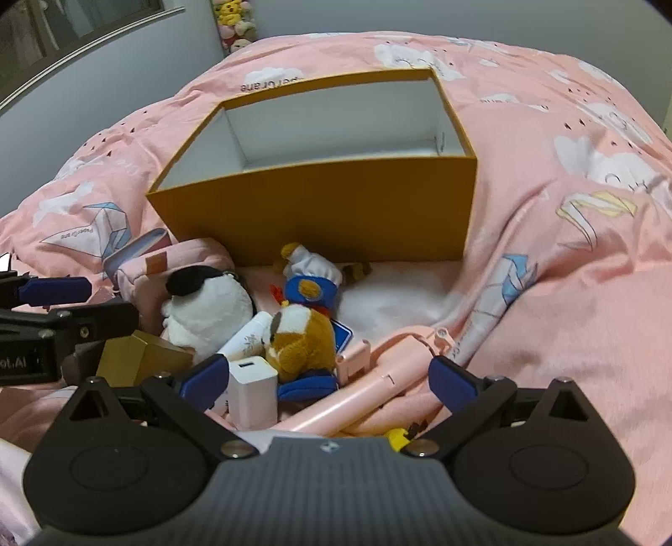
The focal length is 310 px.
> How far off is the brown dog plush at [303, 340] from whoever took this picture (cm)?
22.6 cm from the camera.
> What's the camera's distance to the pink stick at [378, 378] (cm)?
Somewhere near 23.2 cm.
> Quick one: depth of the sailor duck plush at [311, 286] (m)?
The camera is 0.254 m from the sailor duck plush at [311, 286].
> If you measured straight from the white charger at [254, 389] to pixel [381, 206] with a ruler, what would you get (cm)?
About 17.2 cm.
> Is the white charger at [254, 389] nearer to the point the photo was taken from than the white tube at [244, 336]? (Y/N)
Y.
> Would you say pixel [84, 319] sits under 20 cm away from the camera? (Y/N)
Y.
